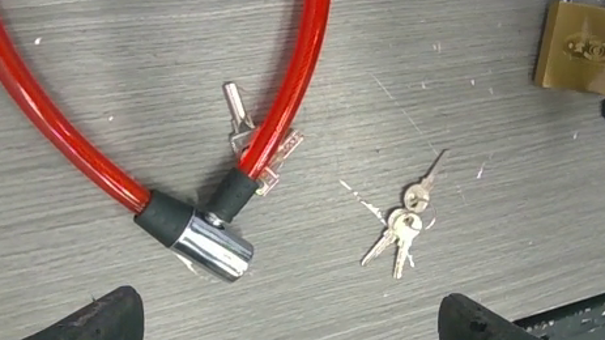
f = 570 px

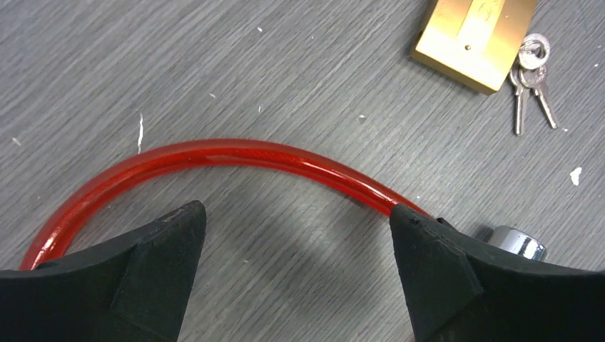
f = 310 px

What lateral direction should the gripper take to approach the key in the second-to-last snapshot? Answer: right
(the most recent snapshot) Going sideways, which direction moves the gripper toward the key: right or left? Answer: right
